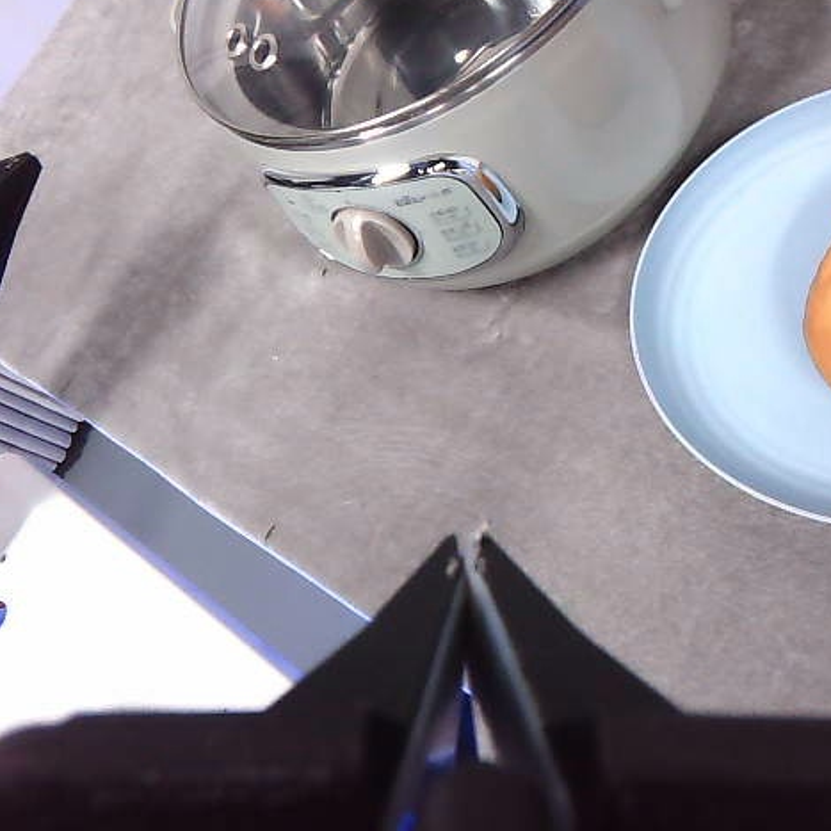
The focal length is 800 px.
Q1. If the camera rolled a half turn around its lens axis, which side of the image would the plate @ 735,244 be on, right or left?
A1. left

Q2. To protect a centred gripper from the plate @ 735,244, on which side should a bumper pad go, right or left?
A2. right

